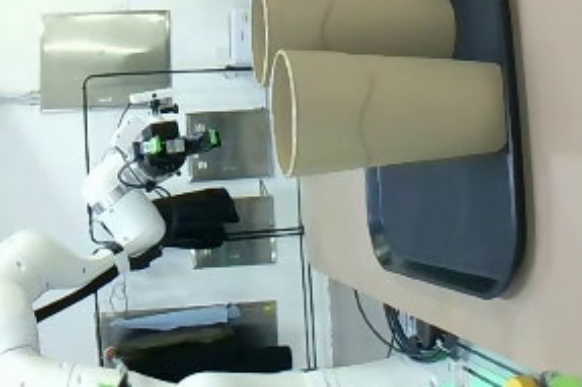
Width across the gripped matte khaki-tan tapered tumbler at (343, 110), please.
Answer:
7 centimetres
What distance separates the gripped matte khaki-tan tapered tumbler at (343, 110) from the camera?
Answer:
46 centimetres
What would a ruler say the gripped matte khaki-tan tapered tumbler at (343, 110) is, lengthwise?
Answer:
17 centimetres
